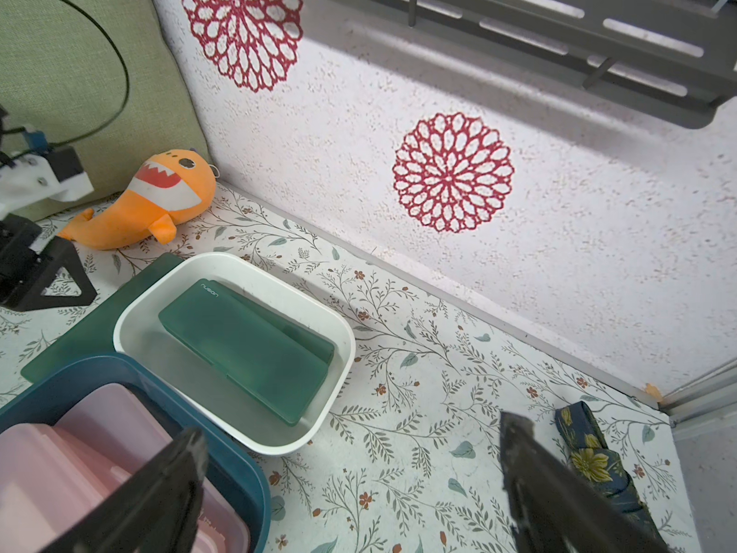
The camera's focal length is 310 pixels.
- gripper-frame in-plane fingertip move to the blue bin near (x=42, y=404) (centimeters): 29 left / 14 down
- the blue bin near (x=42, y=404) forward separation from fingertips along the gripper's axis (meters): 0.14
